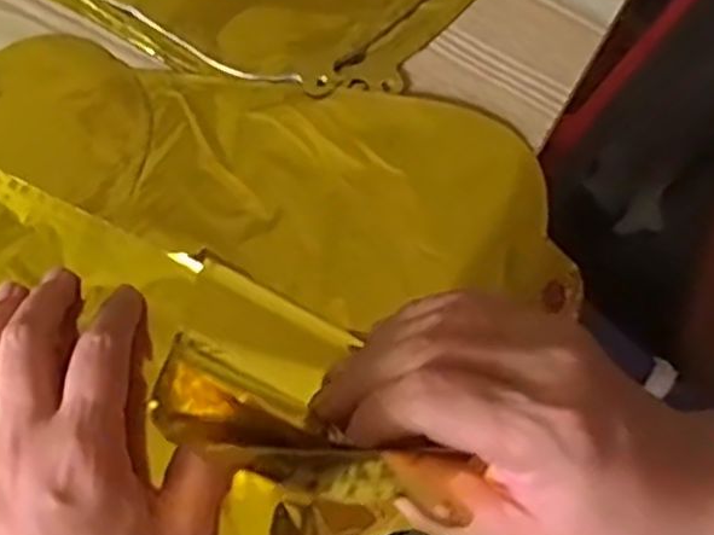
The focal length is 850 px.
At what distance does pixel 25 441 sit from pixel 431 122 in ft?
0.71

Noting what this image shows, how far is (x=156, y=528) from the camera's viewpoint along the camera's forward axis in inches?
11.66

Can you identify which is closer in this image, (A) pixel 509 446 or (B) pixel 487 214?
(A) pixel 509 446

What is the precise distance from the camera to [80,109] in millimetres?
375

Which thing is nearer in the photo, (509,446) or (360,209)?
(509,446)

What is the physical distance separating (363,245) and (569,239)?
2.892 feet

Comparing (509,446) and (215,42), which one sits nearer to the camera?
(509,446)

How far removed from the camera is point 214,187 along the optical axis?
14.51 inches

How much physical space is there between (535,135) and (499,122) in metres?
0.02

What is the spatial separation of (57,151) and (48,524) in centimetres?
16.6

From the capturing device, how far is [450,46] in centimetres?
39.9

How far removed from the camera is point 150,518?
29.8 cm

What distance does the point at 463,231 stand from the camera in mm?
372

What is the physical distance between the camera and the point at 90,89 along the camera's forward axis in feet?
1.24

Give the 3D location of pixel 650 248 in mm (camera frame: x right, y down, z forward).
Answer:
(392, -31, 1222)

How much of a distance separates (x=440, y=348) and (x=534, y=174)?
5.15 inches

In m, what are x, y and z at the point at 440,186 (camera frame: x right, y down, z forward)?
(0.035, -0.036, 0.376)

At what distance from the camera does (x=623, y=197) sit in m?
1.22

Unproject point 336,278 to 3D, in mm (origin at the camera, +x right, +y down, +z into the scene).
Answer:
(-9, 4, 365)

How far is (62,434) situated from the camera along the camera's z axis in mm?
289

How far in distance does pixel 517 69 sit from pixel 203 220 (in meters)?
0.16
